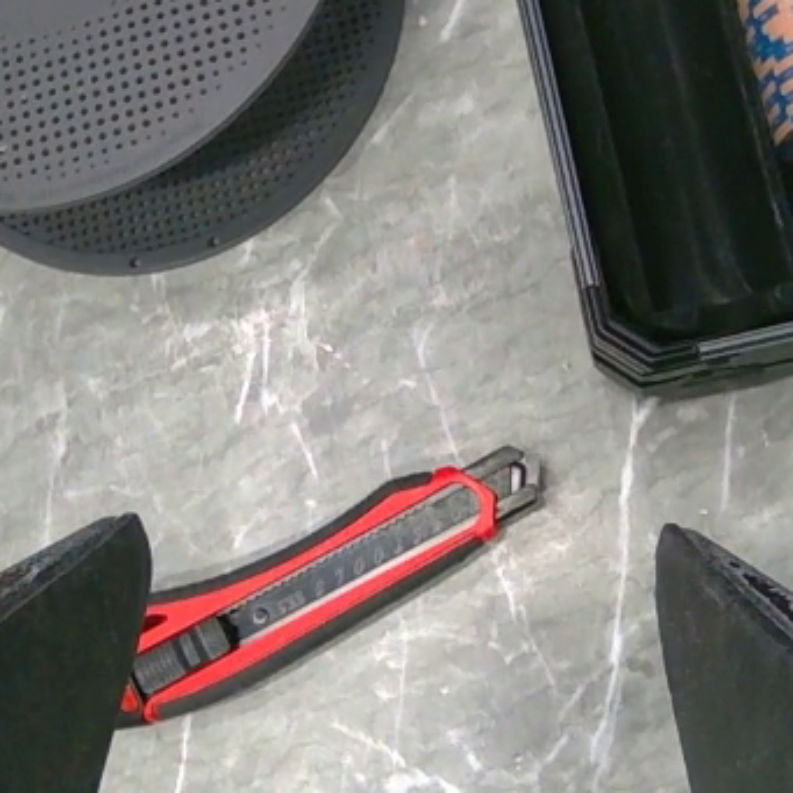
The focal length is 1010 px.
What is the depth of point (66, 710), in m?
0.118
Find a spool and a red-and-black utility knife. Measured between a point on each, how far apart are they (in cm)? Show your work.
Spool: at (89, 38), depth ≈ 29.8 cm
Red-and-black utility knife: at (233, 629), depth ≈ 31.6 cm
Gap in the image plane ≈ 18.4 cm
Depth gap = 31.6 − 29.8 = 1.8 cm
Total distance = √(gap in the image plane² + depth gap²) = √(18.4² + 1.8²) = 18.5 cm
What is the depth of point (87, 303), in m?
0.358
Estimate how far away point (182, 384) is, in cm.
34.7
